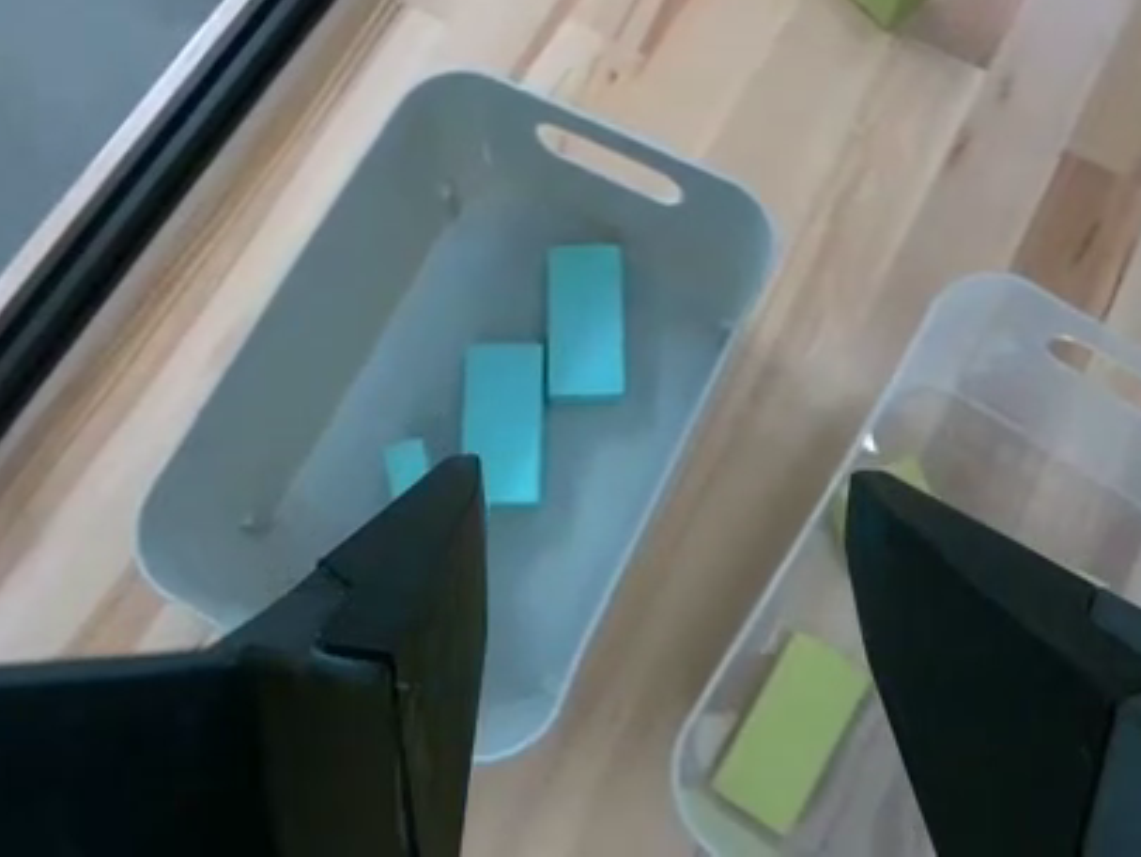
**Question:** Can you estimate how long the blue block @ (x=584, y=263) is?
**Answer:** About 6.1 cm.

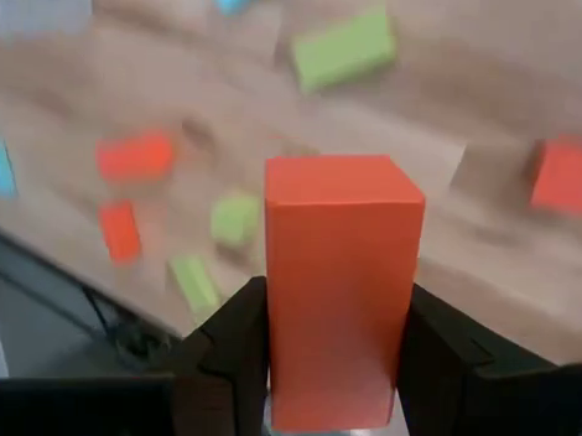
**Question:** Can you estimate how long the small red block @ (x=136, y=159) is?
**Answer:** About 6.9 cm.

